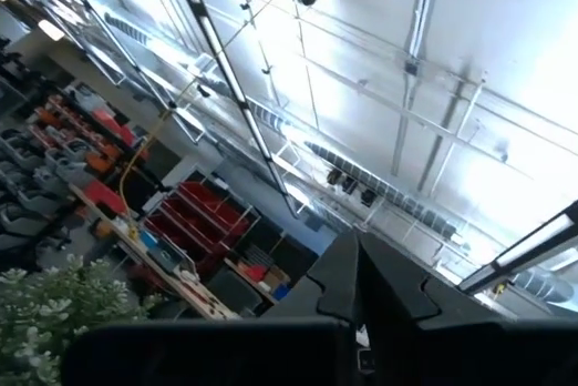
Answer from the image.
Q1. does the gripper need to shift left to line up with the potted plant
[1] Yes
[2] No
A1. [1]

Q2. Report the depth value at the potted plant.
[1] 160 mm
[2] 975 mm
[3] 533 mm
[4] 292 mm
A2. [4]

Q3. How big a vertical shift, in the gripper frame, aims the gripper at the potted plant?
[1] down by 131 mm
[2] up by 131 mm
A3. [1]

